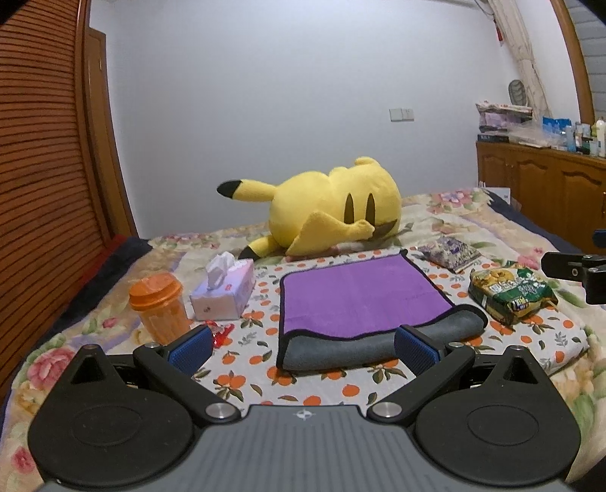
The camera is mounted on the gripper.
<question>distance from camera to the spot at [167, 205]? Tell me briefly.</question>
<answer>It's roughly 178.3 cm from the lens.</answer>
<question>Give me the depth of the purple snack bag seen at [451, 252]. Tell me briefly.</question>
<answer>Estimated at 56.1 cm.</answer>
<question>How far away from the viewer does the orange-print cloth seen at [303, 382] sit? Tell me briefly.</question>
<answer>About 33.7 cm.</answer>
<question>What is the distance between the green noodle packet seen at [511, 293] and the orange cup seen at [161, 307], measured point to point? Tell me briefly.</question>
<answer>approx 52.0 cm</answer>
